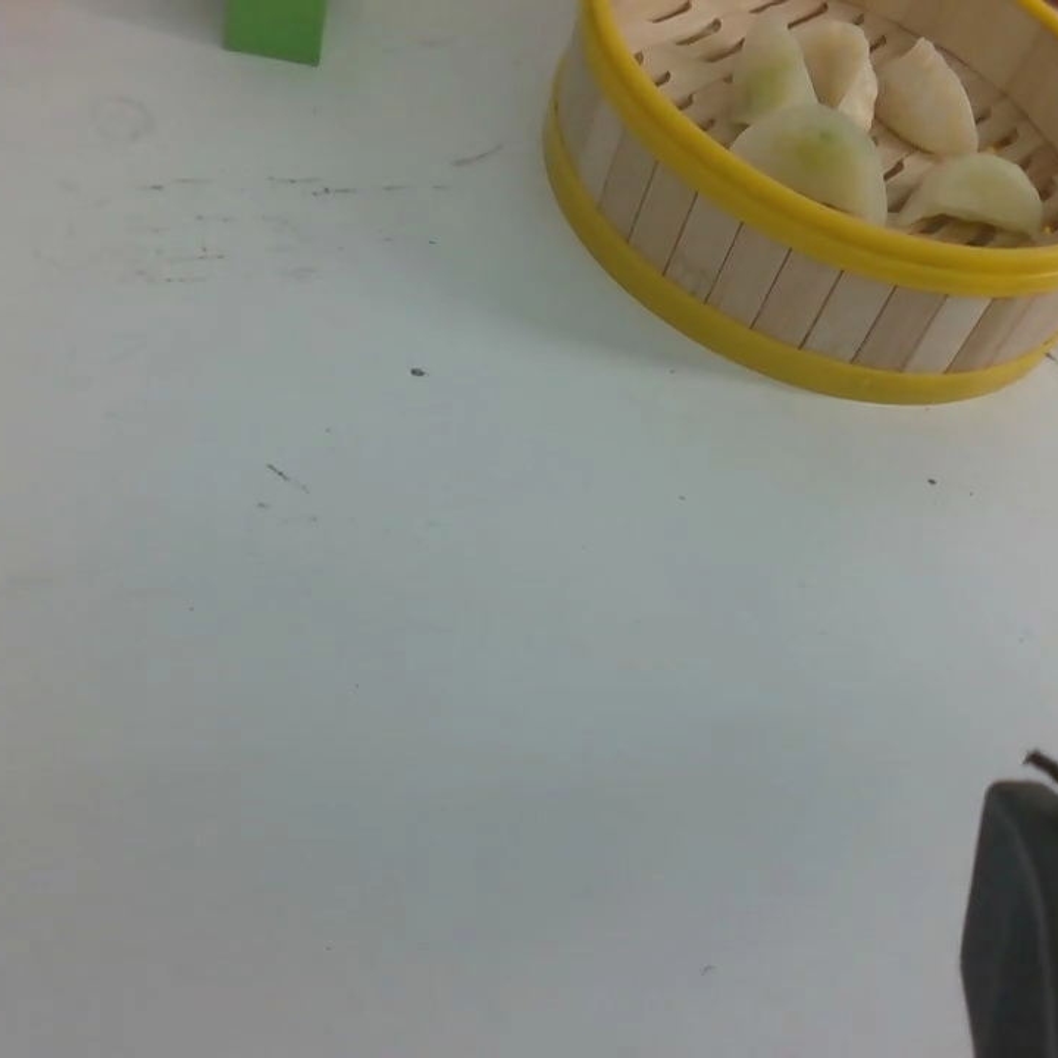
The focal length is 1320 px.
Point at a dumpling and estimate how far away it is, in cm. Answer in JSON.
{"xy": [926, 112], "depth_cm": 50.5}
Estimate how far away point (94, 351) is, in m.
0.382
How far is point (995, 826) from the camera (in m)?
0.114
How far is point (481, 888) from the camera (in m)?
0.313
